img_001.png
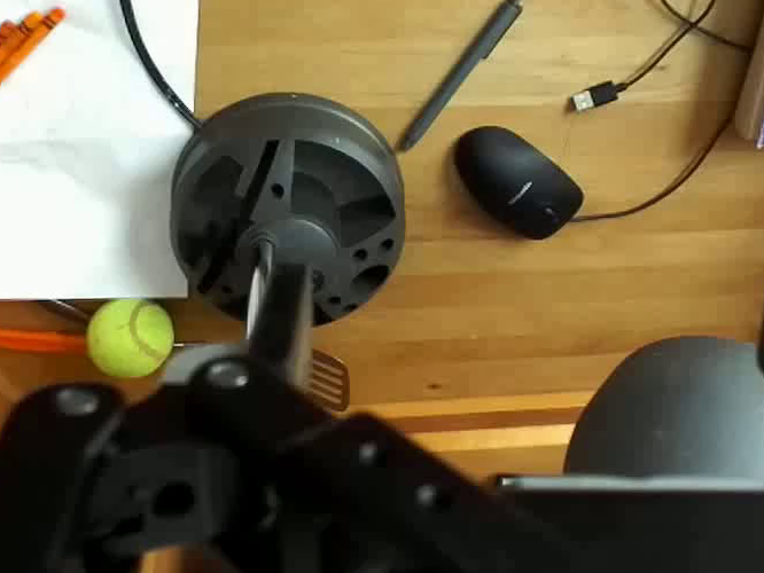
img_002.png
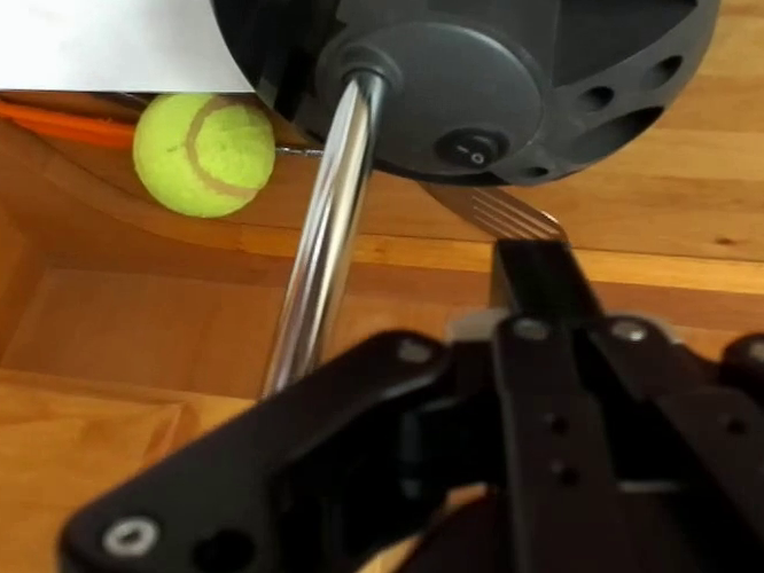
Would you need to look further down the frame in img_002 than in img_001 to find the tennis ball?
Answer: no
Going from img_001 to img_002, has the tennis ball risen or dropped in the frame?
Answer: risen
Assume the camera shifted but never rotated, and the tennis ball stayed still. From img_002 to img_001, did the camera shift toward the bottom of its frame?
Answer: no
